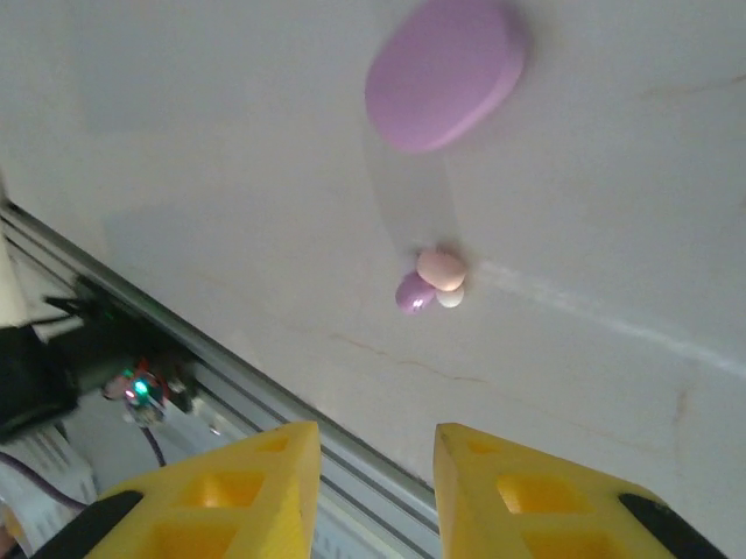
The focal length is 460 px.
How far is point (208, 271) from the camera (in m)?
0.329
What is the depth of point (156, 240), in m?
0.358
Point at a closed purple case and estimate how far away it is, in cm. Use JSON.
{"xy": [443, 73], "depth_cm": 15.0}
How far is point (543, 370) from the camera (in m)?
0.193
